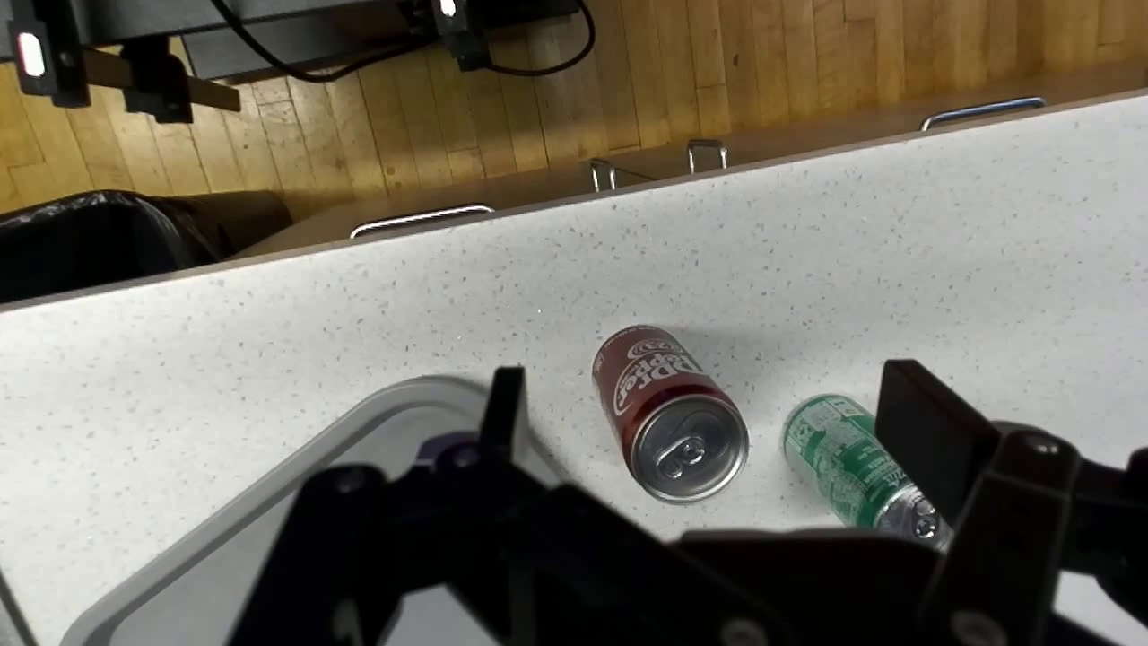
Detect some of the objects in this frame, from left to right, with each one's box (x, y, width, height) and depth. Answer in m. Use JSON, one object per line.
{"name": "black trash bin", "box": [0, 191, 291, 112], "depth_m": 0.664}
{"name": "gray plastic tray", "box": [62, 377, 495, 269], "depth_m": 0.382}
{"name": "red soda can", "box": [592, 326, 157, 177], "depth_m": 0.290}
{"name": "green soda can", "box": [783, 394, 169, 156], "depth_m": 0.367}

